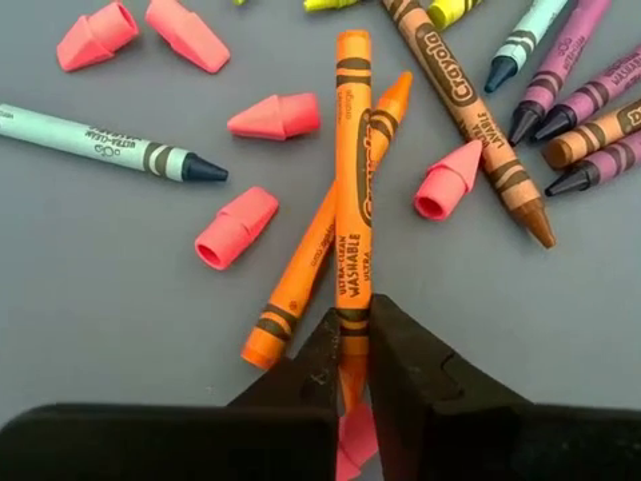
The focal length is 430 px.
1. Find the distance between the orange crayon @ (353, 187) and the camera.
9.7 centimetres
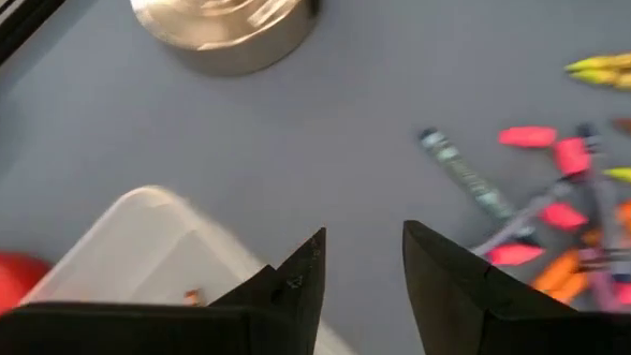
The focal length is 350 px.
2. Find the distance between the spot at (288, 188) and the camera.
22.2 centimetres
